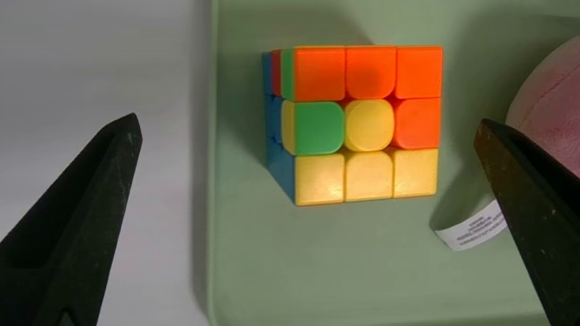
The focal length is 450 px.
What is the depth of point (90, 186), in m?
0.091
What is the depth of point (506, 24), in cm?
22.5
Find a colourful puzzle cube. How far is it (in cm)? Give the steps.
Location: (351, 96)
Endpoints: (351, 47), (355, 200)
Span in pixels = sqrt((355 - 351)^2 + (200 - 47)^2) = 153 px
Real span ≈ 5.4 cm
Depth = focal length * real span / span in pixels = 450 * 5.4 / 153 = 15.9 cm
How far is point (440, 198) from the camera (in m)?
0.234
